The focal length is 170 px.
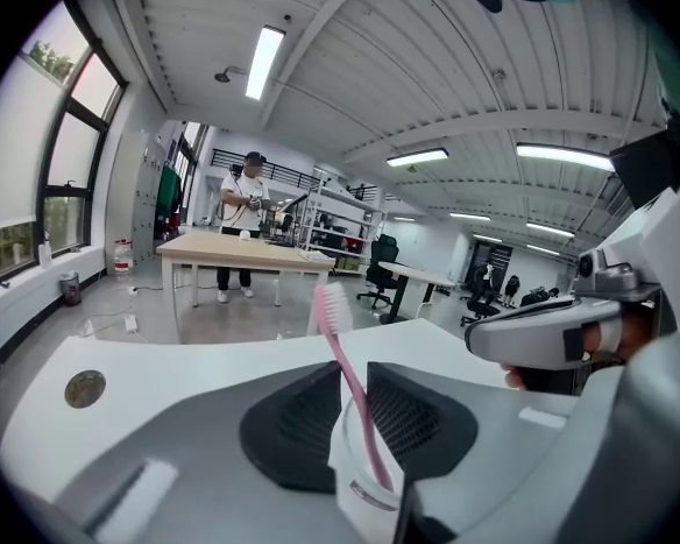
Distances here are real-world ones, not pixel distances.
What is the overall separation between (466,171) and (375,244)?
2468mm

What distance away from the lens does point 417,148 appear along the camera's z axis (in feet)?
8.62

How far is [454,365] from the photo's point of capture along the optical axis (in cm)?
29.5

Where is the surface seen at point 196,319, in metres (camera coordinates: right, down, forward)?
(-1.292, 0.415, 1.307)

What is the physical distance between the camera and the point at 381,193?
14.791 ft

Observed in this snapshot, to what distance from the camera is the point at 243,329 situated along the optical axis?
4.643 ft

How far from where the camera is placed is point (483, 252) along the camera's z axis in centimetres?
451.4

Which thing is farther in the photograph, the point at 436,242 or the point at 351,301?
the point at 436,242

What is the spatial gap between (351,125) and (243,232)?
2.61 m

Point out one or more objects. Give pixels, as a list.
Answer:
- slim pink plastic toothbrush (351,383)
- small clear cup (361,493)

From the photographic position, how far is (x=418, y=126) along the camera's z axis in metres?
2.03

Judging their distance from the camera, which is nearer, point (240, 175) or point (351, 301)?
point (240, 175)

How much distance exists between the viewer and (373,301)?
2910 millimetres

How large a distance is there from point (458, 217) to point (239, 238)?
5.39 meters

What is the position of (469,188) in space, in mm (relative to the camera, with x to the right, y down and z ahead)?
(2820, -1883, 3085)

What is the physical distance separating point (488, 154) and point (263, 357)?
11.740 ft

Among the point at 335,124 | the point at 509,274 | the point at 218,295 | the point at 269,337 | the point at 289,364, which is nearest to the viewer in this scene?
the point at 289,364

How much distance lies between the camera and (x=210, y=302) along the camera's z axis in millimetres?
1645
